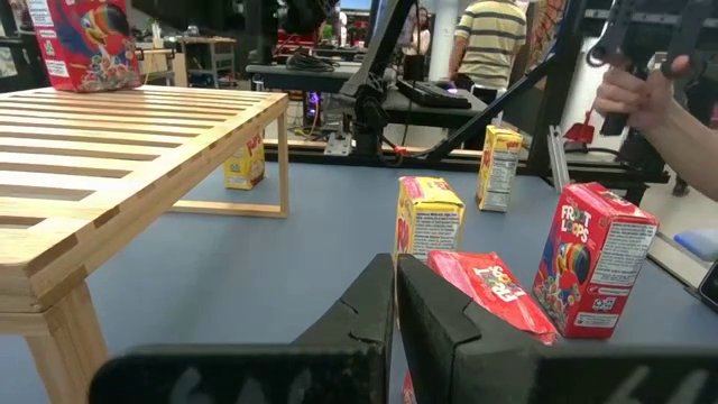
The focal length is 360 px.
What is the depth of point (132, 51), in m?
0.417
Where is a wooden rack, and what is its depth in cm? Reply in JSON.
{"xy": [108, 153], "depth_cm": 20.2}
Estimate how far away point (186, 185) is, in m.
0.202
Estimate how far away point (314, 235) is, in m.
0.477
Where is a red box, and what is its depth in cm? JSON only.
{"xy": [604, 229], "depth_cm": 28.5}
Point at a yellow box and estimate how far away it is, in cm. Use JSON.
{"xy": [502, 145], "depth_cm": 53.3}
